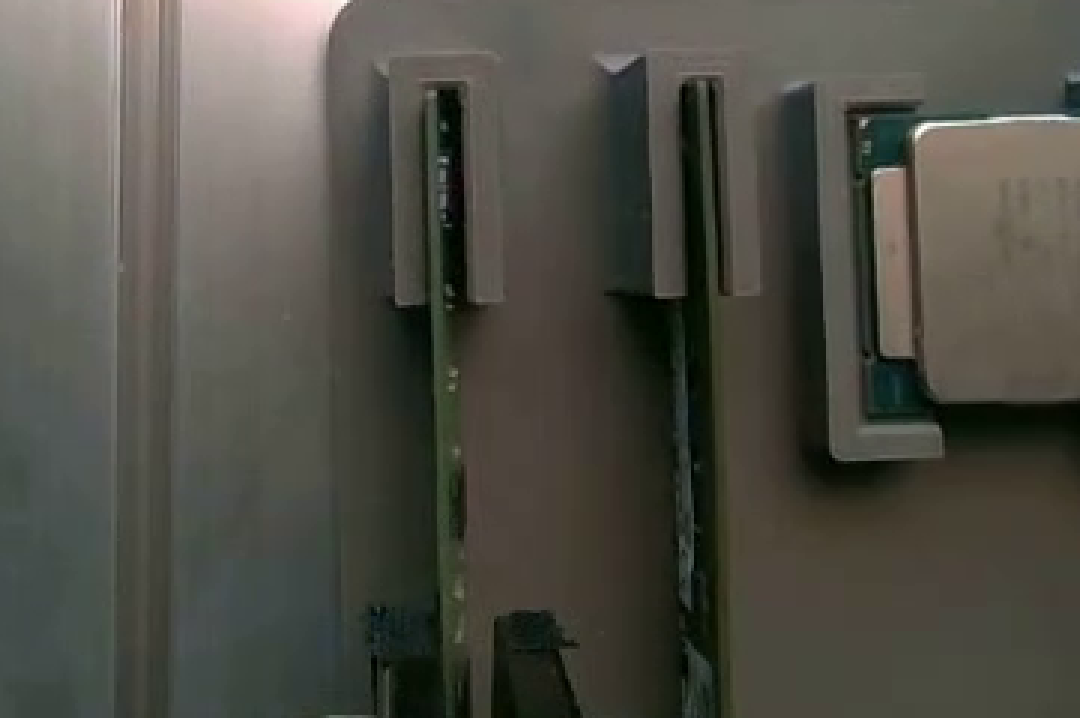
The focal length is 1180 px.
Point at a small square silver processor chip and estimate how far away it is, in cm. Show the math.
Location: (1033, 207)
Edges: (1033, 117), (1043, 401)
Size in the image = √((1043 - 1033)² + (401 - 117)²) = 284 px
Physical size ≈ 4.2 cm
Distance from the camera = focal length · physical size / size in the image = 1180 · 4.2 / 284 = 17.5 cm
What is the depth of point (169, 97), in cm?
19.4
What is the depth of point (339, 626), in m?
0.187
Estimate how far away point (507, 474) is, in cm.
18.3
